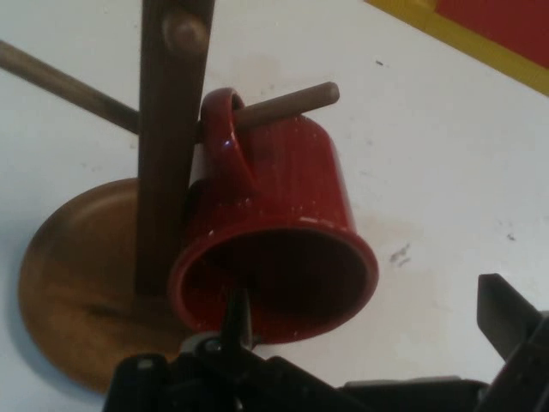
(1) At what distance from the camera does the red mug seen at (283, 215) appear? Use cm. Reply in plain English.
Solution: The depth of the red mug seen at (283, 215) is 21.9 cm.
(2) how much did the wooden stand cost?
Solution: i can't tell what the wooden stand cost from a photo.
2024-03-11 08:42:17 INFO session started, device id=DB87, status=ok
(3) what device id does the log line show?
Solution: the device id in the log is DB87.
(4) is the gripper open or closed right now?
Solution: the gripper is open.
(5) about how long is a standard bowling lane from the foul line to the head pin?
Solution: it's 60 feet, or about 18.3 metres.
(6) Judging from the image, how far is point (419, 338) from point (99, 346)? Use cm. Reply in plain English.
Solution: The vector from point (419, 338) to point (99, 346) has a length of 20.2 cm.
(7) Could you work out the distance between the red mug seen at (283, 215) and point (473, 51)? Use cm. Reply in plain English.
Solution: Point (473, 51) lies at a distance from the red mug seen at (283, 215) of about 73.6 cm.
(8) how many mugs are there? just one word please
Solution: one
